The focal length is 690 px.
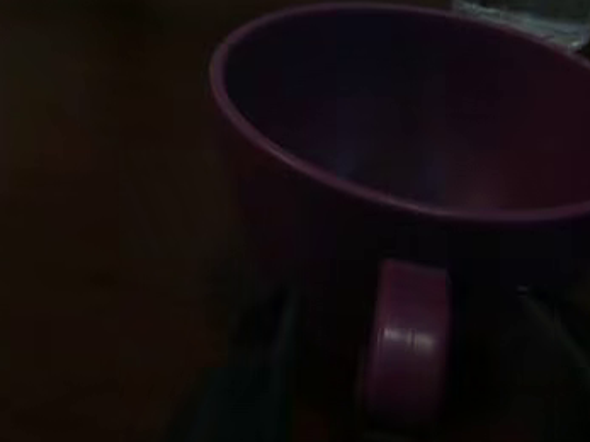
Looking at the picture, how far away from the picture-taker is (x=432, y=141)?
0.637 feet

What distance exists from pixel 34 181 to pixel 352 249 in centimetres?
13.9

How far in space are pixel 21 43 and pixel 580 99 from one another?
0.811 feet

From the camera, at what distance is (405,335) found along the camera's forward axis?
0.320ft

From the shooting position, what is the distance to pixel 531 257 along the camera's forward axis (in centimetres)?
11.6

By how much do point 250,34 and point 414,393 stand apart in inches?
3.75

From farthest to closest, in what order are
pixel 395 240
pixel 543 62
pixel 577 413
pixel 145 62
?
pixel 145 62, pixel 543 62, pixel 395 240, pixel 577 413

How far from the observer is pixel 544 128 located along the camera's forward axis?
0.176 m

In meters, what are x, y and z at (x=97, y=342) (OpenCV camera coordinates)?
(-0.047, 0.029, 0.167)

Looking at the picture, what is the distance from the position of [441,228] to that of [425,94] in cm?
9.2

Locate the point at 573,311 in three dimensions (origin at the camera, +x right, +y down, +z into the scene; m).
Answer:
(0.041, 0.014, 0.100)

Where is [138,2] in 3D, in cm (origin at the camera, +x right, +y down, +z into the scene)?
(-8.3, -11.6, 37.3)

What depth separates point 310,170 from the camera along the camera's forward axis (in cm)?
11.3

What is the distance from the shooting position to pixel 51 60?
30.3 cm

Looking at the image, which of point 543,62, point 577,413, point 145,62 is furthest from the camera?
point 145,62

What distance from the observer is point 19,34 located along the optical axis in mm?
322

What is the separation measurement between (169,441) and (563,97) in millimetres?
140

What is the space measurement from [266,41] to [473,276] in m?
0.081

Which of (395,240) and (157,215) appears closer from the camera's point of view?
(395,240)

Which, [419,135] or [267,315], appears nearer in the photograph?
[267,315]

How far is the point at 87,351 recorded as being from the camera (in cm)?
16.4

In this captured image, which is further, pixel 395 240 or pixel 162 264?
pixel 162 264

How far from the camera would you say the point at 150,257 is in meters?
0.193
